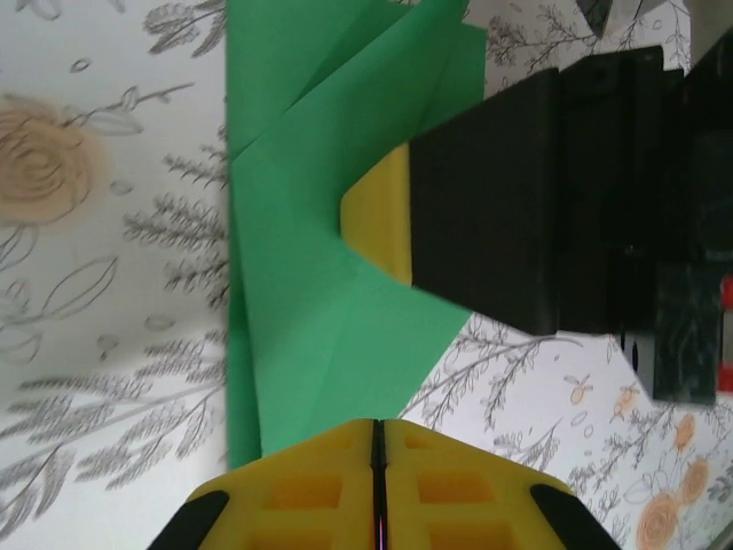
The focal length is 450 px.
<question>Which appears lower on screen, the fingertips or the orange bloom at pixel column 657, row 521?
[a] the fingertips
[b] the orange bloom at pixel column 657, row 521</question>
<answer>[b] the orange bloom at pixel column 657, row 521</answer>
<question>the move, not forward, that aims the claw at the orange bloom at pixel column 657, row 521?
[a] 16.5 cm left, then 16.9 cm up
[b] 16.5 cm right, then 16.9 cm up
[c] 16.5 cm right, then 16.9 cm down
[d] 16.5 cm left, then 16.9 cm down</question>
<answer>[c] 16.5 cm right, then 16.9 cm down</answer>
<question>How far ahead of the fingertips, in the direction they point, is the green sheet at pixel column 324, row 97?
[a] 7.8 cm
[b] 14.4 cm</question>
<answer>[a] 7.8 cm</answer>
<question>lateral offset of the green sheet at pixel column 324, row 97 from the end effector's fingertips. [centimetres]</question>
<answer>1.6 cm left</answer>
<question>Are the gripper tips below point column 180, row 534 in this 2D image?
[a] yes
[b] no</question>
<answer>[b] no</answer>
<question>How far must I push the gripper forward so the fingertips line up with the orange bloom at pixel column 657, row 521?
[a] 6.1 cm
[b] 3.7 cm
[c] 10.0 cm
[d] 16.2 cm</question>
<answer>[c] 10.0 cm</answer>
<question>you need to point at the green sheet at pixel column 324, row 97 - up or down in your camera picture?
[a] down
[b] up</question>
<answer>[b] up</answer>
